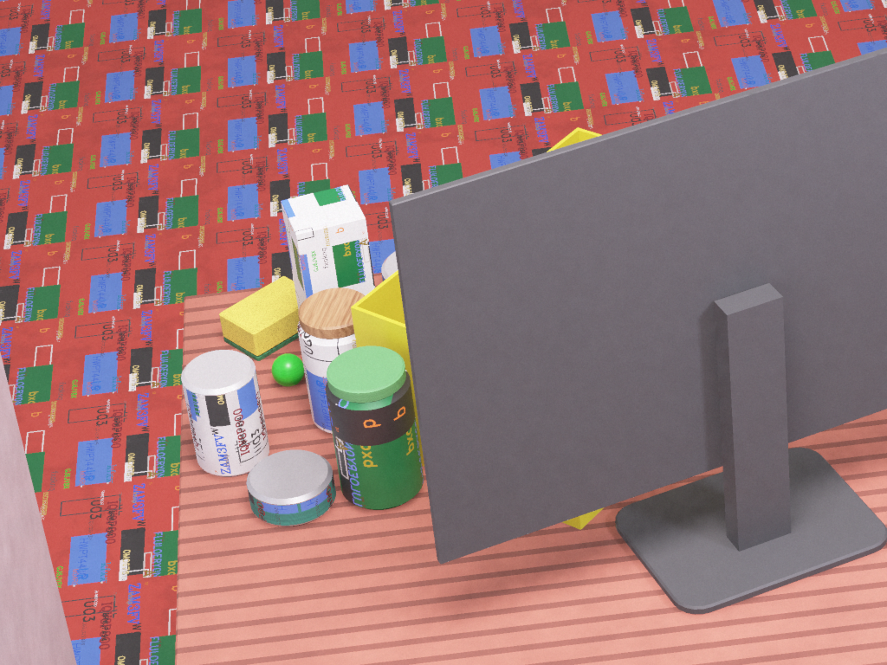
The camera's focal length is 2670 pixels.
<question>Could you figure out which of the jar near (374, 428) and the point at (280, 265) is farther away? Use a full sentence.</question>
<answer>Given the jar near (374, 428) and the point at (280, 265), the farther one from the lens is the point at (280, 265).</answer>
<question>which one is more distant the point at (527, 506) or the ball near (288, 370)
Use a full sentence.</question>
<answer>Given the point at (527, 506) and the ball near (288, 370), the farther one from the lens is the ball near (288, 370).</answer>
<question>i need the depth for the sponge near (262, 320)
Round it. Use a full sentence.</question>
<answer>The sponge near (262, 320) lies at roughly 2.8 m from the camera.</answer>
<question>Checking: how far is the point at (611, 492) from my camera right now? Round it. Use a full sentence.</question>
<answer>The camera is separated from the point at (611, 492) by 2.4 m.</answer>
<question>distance camera the can near (225, 412)
Round it. Use a full sentence.</question>
<answer>The range from the camera to the can near (225, 412) is 2.6 m.</answer>
<question>What distance is the point at (594, 622) from the camera at? Round it. Use a full sentence.</question>
<answer>The point at (594, 622) lies at roughly 2.4 m from the camera.</answer>
<question>From the viewpoint of this shot, is the point at (129, 303) under 3.5 m away? Return a boolean.</question>
<answer>false</answer>
<question>Please report the distance between the lens and the point at (450, 333). Round it. Use a full sentence.</question>
<answer>From the look of it, the point at (450, 333) is 2.3 m from the camera.</answer>
